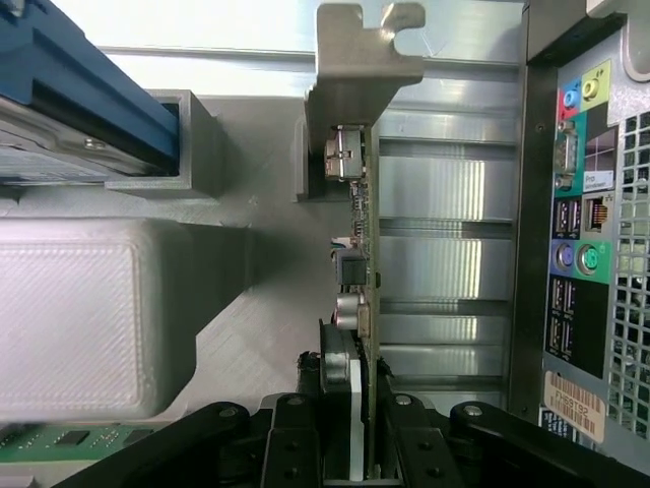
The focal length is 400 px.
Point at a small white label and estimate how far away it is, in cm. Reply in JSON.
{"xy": [600, 182], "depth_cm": 15.6}
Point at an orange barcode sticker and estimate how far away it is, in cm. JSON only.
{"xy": [574, 405], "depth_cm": 16.7}
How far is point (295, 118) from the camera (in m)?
0.193
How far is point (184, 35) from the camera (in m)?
0.194
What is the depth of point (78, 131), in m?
0.095
